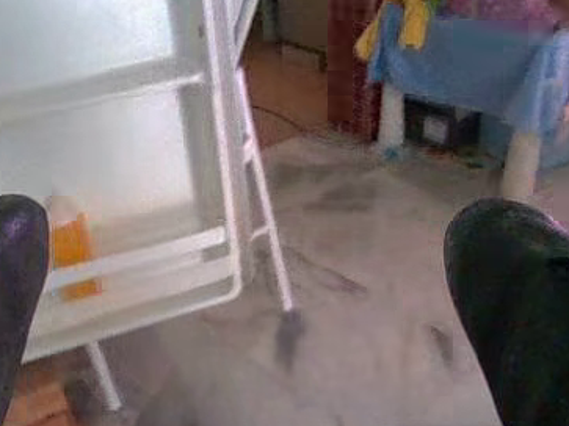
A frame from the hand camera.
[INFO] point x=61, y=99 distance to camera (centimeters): 71.4
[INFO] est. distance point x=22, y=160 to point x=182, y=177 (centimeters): 21.9
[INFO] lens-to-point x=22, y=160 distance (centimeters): 77.6
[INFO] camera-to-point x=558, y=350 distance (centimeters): 7.6
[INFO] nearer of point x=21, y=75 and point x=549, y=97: point x=21, y=75
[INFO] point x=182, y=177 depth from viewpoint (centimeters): 88.6
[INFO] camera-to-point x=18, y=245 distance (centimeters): 8.5
